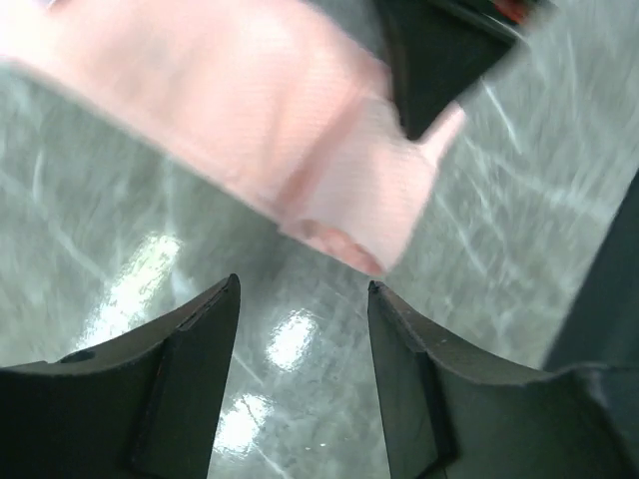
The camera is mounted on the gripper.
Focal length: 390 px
### Where does the pink towel at pixel 254,90 sit laterally compared with the fingertips?
I need to move sideways to line up with the pink towel at pixel 254,90, and the move is 3.6cm left.

### In this picture, how far from the camera is the pink towel at pixel 254,90?
The camera sees the pink towel at pixel 254,90 at a depth of 24.3cm.

